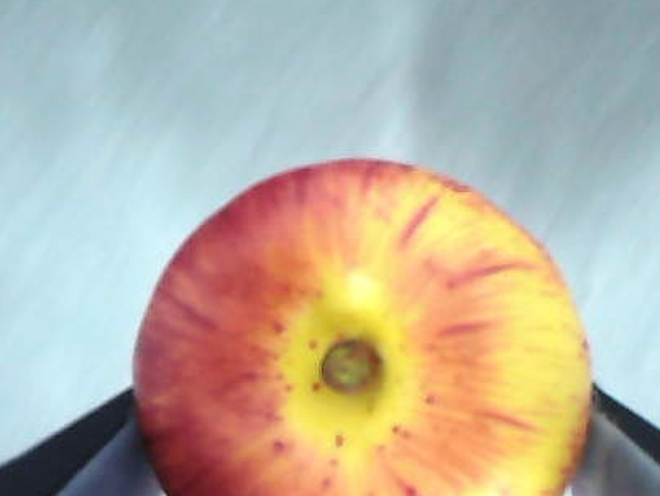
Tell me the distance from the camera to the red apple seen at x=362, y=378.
The depth is 98 mm.
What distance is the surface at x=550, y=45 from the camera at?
I'd estimate 198 mm.
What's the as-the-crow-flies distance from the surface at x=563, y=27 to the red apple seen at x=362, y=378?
Close to 138 mm.
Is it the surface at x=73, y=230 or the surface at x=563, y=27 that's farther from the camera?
Farther: the surface at x=73, y=230
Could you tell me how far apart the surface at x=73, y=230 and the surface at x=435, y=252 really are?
Just about 173 mm.
